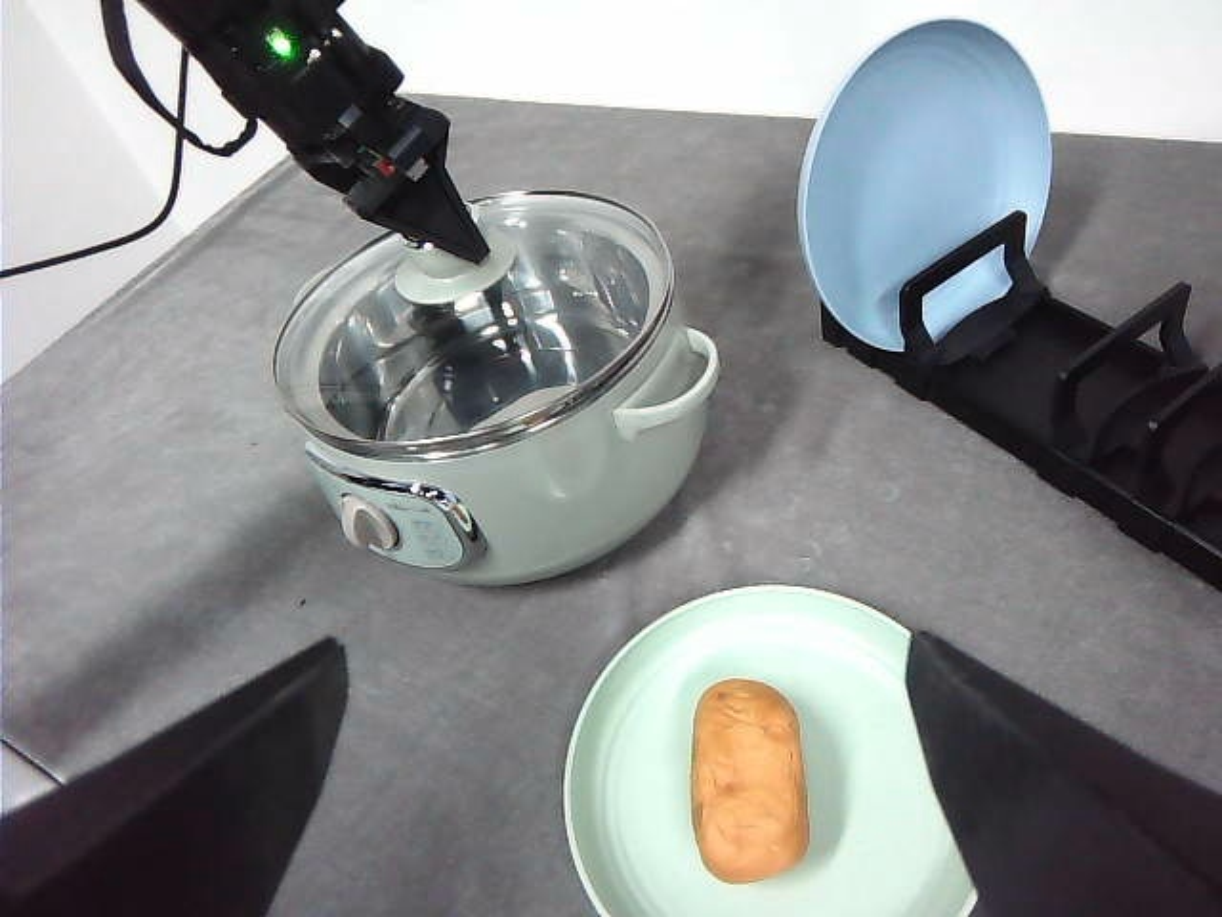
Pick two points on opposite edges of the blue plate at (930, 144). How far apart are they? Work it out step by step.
Actual span ≈ 19.1 cm
Edge pixels: (809, 261), (1036, 84)
Span in pixels = √((1036 - 809)² + (261 - 84)²) = 288 px
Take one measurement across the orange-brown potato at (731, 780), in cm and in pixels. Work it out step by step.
Actual span ≈ 4.9 cm
Edge pixels: (692, 784), (802, 775)
Span in pixels = √((802 - 692)² + (784 - 775)²) = 110 px
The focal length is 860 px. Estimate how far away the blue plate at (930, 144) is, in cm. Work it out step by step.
Depth = focal length × actual span / span in pixels = 860 × 19.1 / 288 = 57.0 cm
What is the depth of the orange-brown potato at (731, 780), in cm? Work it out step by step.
Depth = focal length × actual span / span in pixels = 860 × 4.9 / 110 = 38.3 cm
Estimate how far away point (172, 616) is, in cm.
58.2
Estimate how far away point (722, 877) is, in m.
0.376
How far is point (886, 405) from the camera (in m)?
0.576
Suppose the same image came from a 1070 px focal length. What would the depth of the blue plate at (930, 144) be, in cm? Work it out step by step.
Depth = focal length × actual span / span in pixels = 1070 × 19.1 / 288 = 71.0 cm
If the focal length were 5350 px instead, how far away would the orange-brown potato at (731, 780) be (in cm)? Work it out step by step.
Depth = focal length × actual span / span in pixels = 5350 × 4.9 / 110 = 238.3 cm
